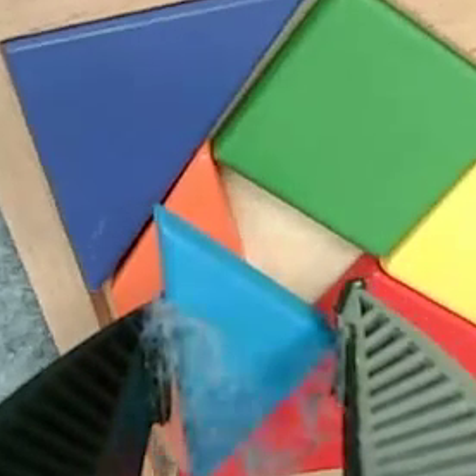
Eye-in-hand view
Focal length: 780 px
To nest the green square onto the blue triangle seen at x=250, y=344, which horizontal direction must the green square move as the camera sees it: left or right?
left
Which direction, right or left as seen in the image, should the green square be nudged to get it farther from the blue triangle?
right
